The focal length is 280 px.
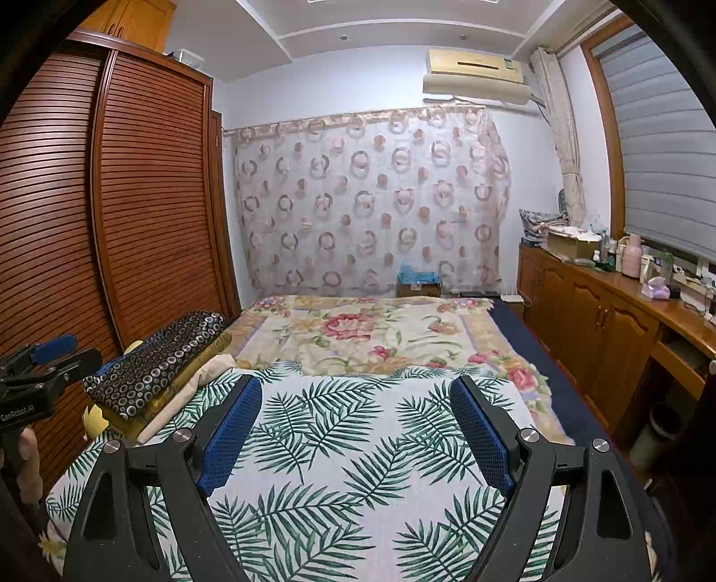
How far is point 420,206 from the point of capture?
78.51 inches

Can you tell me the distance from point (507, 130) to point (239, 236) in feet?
8.056

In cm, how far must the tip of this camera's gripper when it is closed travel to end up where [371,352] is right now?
85.0

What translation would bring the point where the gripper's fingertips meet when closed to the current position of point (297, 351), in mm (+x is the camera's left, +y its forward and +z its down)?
(210, 858, 121)

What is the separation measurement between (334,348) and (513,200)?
184.0 centimetres

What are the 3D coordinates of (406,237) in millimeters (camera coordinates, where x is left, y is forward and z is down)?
(-389, 2087, -544)

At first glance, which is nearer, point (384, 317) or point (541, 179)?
point (384, 317)

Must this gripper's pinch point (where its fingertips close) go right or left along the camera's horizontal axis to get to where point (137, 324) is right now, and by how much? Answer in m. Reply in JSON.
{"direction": "left", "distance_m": 0.853}

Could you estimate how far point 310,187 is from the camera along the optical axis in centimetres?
207.6

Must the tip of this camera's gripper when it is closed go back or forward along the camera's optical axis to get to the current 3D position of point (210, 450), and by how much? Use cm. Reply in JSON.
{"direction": "back", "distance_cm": 6.1}

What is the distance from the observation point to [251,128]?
196.5 cm

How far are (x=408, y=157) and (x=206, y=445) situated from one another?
2210 mm

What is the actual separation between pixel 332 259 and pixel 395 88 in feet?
5.008

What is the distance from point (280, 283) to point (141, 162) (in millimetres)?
1672

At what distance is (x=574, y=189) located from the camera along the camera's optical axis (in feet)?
4.613

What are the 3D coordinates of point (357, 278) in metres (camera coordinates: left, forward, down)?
(-0.015, 2.250, -0.234)

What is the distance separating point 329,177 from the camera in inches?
79.90

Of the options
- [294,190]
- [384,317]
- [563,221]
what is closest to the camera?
[384,317]

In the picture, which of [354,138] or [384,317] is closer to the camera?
[384,317]

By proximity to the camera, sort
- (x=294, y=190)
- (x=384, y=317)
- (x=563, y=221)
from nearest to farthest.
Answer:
(x=384, y=317) < (x=563, y=221) < (x=294, y=190)

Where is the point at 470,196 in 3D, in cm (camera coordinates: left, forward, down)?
(-86.6, 188.2, -84.5)

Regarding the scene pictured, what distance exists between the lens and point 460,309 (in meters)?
1.284

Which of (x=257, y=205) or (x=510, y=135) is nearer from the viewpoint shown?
(x=510, y=135)

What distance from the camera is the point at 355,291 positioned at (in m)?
2.284

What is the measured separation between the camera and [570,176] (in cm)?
140.5

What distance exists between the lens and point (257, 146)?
201.4 centimetres

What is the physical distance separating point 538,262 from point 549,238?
0.230 m
